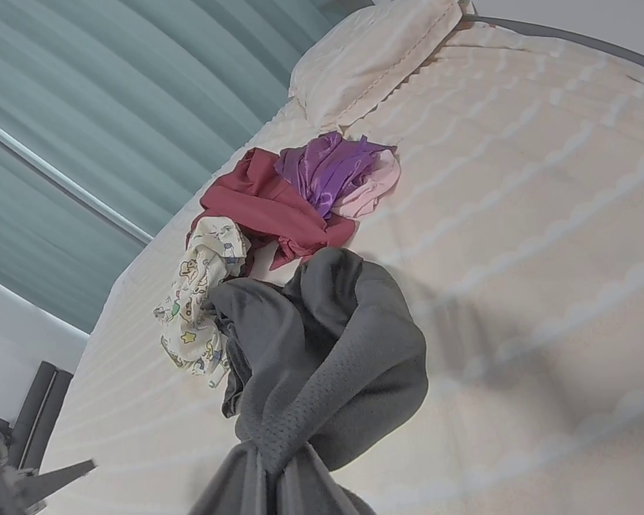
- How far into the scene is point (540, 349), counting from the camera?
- 19.9 cm
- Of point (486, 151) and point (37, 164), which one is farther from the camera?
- point (37, 164)
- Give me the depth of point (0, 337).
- 166.5 cm
